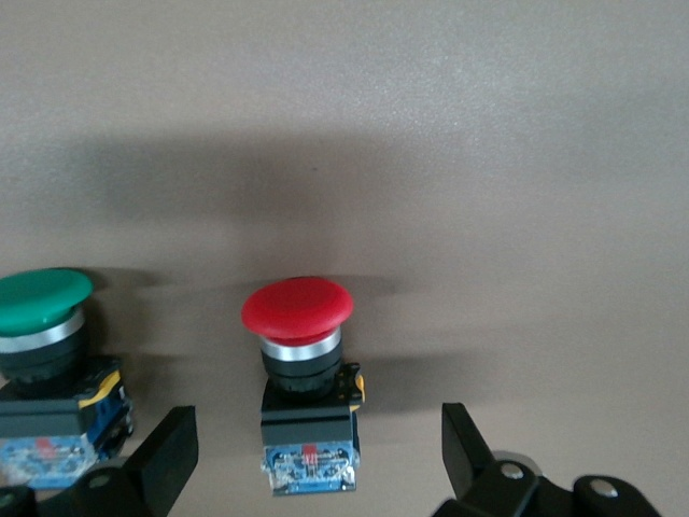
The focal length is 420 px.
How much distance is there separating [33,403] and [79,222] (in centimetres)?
6.7

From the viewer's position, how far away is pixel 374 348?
6.95 inches

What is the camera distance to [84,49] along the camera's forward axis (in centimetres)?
14.1

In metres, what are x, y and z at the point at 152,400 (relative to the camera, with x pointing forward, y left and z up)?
(0.181, 0.085, -0.061)

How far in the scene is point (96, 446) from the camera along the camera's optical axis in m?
0.158

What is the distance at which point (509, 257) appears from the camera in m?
0.166

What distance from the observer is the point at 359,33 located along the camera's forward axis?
0.464ft

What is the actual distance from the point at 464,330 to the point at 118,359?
0.476 feet

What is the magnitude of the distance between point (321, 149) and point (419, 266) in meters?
0.059

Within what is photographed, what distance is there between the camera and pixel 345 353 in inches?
6.98

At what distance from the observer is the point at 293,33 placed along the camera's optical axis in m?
0.141

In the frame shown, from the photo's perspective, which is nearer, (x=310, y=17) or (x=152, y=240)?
(x=310, y=17)

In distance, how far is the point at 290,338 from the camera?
144mm

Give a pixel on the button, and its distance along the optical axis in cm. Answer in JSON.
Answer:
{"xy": [299, 323], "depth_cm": 14.2}

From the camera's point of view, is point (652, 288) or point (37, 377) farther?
point (652, 288)

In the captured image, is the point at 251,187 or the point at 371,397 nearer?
the point at 251,187

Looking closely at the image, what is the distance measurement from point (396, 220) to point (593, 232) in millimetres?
79

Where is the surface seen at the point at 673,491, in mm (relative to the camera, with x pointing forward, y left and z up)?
(202, -159, -113)
